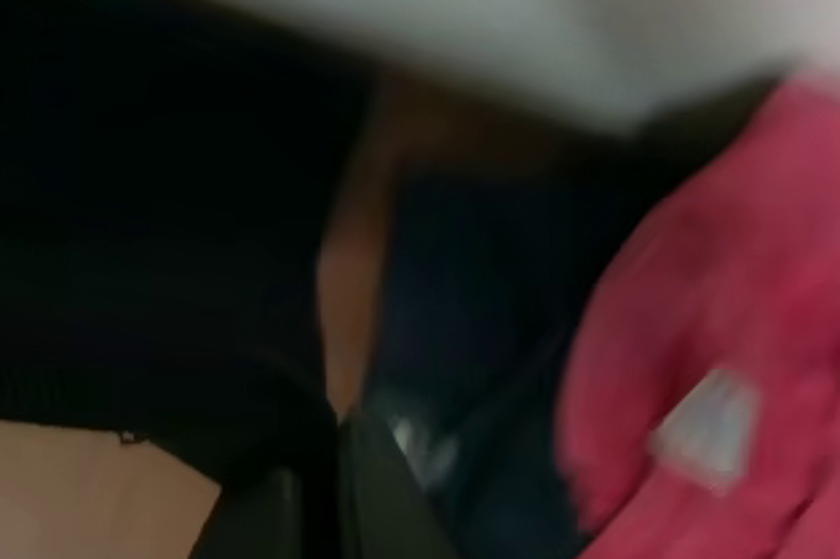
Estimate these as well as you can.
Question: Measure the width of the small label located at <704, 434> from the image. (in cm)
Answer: 2.7 cm

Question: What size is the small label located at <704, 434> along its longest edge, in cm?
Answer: 4.1 cm

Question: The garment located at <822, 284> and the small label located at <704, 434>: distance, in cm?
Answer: 7.7 cm

